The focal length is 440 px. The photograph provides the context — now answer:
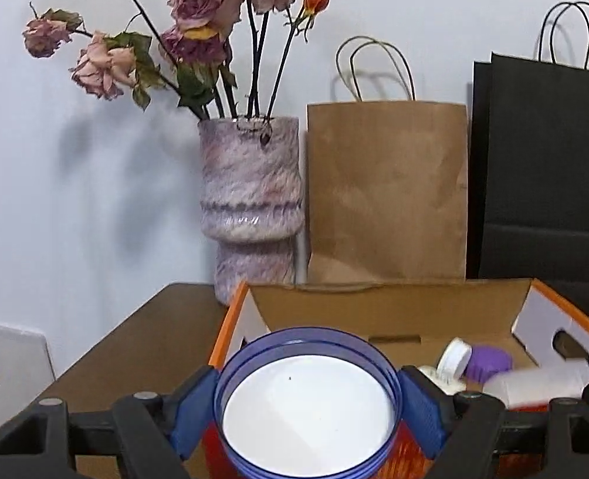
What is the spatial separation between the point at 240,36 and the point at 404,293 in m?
0.42

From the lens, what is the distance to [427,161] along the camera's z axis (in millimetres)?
512

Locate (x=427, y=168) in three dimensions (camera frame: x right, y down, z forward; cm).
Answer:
(16.1, -8.8, 51.3)

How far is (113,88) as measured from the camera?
41.7 centimetres

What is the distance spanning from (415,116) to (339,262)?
8.32 inches

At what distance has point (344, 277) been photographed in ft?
1.84

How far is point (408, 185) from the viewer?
1.706 ft

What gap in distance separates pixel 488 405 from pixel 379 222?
1.485ft

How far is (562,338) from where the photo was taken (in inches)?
14.36

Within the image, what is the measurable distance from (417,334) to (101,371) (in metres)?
0.34

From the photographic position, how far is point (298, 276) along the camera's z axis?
628mm

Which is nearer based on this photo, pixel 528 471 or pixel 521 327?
pixel 528 471

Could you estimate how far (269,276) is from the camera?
1.791 ft

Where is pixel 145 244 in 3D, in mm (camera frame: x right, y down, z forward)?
(-246, 6, 692)

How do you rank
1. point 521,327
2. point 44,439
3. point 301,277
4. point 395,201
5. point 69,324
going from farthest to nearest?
point 69,324
point 301,277
point 395,201
point 521,327
point 44,439

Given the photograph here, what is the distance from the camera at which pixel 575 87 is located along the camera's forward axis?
0.41 meters

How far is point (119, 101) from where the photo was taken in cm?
64.0

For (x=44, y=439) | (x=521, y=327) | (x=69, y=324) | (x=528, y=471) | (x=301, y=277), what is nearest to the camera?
(x=44, y=439)

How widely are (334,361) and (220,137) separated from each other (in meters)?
0.39

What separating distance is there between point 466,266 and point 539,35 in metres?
0.34

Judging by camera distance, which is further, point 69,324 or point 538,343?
point 69,324

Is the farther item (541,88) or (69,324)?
(69,324)

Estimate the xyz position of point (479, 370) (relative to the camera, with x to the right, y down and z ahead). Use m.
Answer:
(0.172, 0.121, 0.370)
